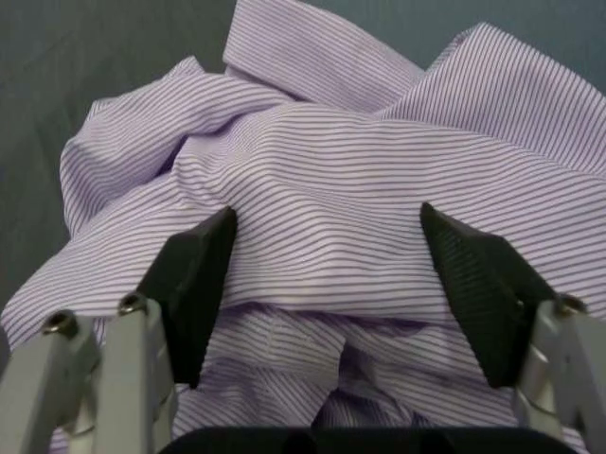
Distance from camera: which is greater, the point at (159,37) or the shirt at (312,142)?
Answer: the point at (159,37)
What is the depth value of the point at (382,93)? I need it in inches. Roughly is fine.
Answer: 7 in
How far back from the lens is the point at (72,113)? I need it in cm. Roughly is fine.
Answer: 27 cm
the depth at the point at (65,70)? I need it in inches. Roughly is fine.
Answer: 11 in
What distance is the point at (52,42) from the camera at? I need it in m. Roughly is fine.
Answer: 0.31 m
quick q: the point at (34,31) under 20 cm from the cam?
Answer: no
